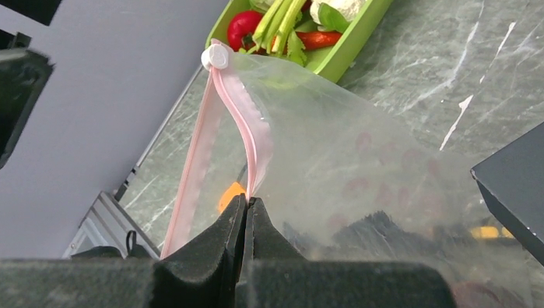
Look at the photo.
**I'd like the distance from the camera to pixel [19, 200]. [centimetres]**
~63.0 cm

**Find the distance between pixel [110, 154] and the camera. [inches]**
~28.4 in

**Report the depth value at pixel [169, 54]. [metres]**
~0.732 m

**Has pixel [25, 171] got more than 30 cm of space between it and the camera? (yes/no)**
yes

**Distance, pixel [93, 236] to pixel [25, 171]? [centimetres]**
~18.5 cm

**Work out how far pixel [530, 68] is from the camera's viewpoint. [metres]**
~0.408 m

